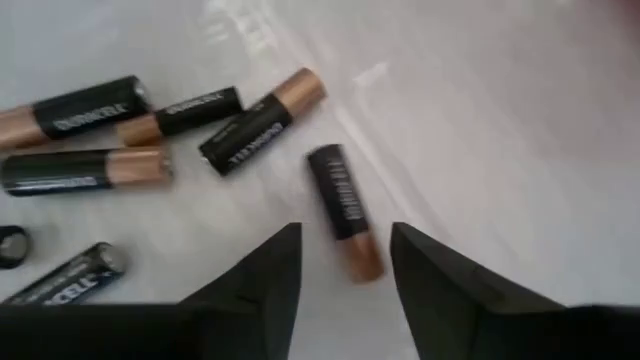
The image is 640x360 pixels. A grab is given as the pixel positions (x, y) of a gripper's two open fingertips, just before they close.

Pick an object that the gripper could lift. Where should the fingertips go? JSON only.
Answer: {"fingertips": [[296, 233], [389, 196]]}

